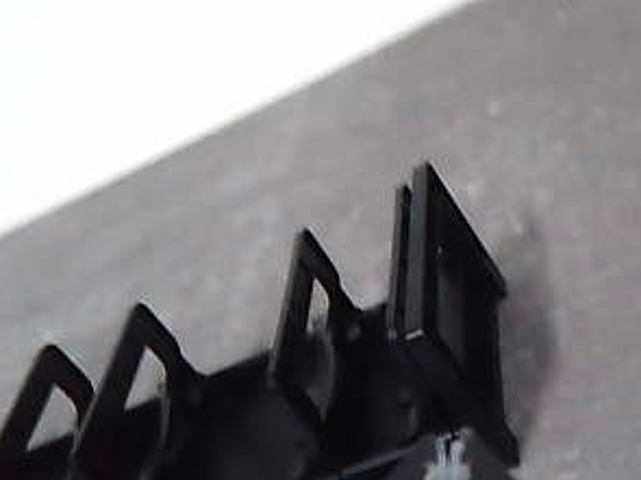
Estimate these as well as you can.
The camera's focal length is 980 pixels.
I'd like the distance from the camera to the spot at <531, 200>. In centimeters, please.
51.2 cm

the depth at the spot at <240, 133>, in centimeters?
81.8 cm

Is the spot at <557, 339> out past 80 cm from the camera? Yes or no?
no

